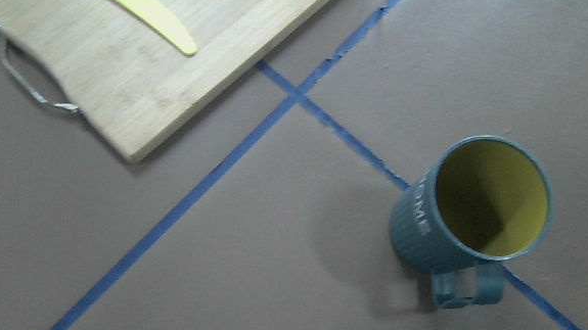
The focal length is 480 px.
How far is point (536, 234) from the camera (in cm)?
30.8
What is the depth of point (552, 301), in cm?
39.0
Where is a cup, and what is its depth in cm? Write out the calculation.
Position in the image: (482, 187)
Edges: (425, 271), (537, 163)
Apparent size = sqrt((537 - 425)^2 + (271 - 163)^2) = 156 px
True size ≈ 11.1 cm
Depth = focal length * true size / apparent size = 480 * 11.1 / 156 = 34.2 cm
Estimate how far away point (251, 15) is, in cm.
42.5
